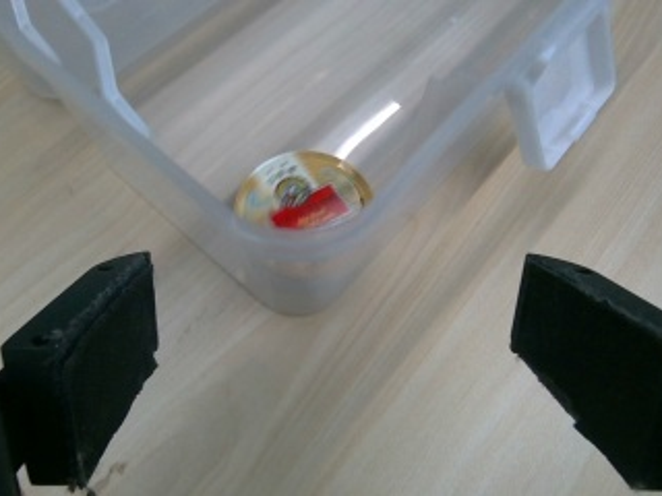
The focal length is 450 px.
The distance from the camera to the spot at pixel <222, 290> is 23.1 cm.
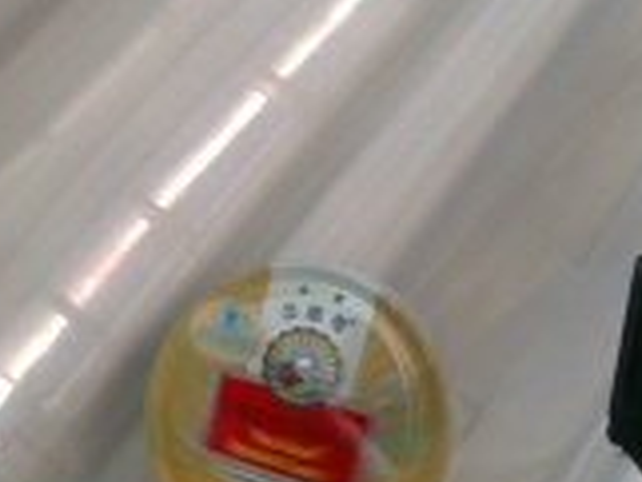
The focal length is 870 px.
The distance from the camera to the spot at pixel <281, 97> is 26.0 cm.
